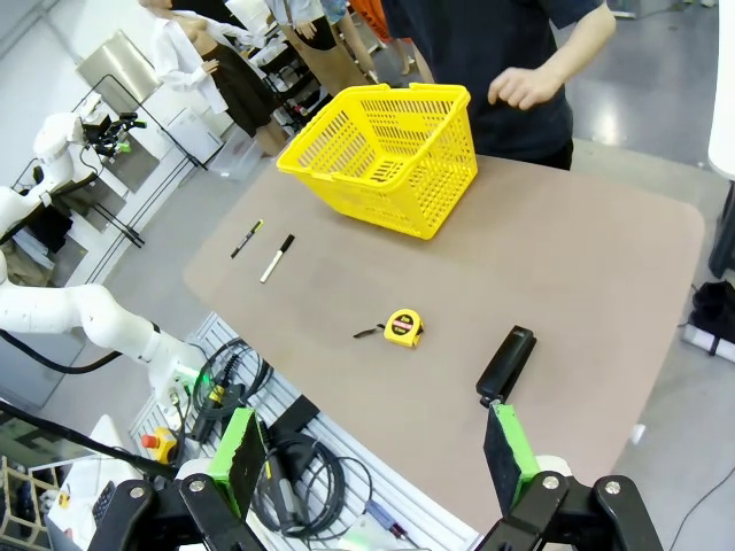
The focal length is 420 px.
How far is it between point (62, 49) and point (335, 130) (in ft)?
12.807

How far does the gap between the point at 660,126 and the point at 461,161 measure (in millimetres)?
1763

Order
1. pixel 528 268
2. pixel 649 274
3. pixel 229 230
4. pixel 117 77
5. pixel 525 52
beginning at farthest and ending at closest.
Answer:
1. pixel 117 77
2. pixel 229 230
3. pixel 525 52
4. pixel 528 268
5. pixel 649 274

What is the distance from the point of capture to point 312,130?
0.850m

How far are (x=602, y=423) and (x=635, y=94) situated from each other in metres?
2.245

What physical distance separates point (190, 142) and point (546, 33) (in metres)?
4.068

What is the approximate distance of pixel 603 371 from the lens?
1.611 feet

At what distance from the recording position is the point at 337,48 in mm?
2017

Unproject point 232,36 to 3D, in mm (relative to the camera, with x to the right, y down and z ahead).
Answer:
(-857, -1583, 2231)

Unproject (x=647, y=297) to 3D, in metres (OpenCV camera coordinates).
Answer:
(0.402, 0.018, 0.507)

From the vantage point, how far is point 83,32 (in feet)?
9.263

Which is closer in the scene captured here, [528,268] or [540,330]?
[540,330]

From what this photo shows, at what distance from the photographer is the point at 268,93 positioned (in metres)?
2.314

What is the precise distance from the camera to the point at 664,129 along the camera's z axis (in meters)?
1.657

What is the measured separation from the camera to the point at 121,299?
348.3 centimetres

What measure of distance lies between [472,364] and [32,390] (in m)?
4.519

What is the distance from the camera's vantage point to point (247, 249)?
3.485 feet

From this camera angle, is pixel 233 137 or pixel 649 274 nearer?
pixel 649 274

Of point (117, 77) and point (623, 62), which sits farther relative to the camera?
point (117, 77)

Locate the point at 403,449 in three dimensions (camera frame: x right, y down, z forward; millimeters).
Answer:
(53, 239, 575)

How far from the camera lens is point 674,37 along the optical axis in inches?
75.34

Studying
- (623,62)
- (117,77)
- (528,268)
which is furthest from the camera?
(117,77)

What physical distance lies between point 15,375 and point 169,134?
9.730ft
